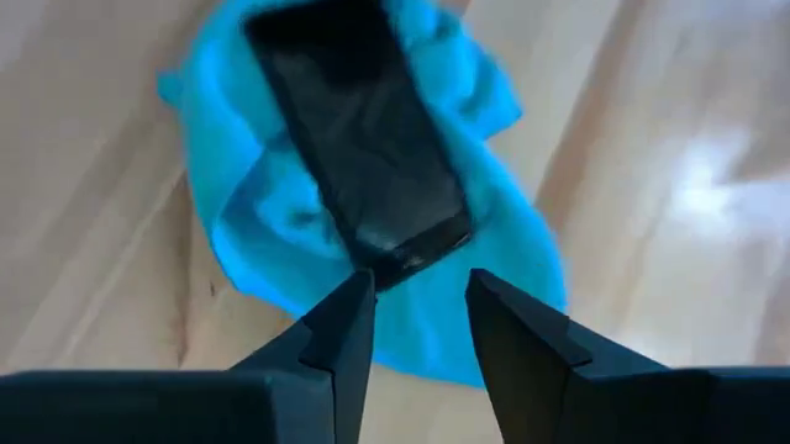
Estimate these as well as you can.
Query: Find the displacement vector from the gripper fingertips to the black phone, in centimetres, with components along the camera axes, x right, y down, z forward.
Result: -2.5, -6.1, 9.2
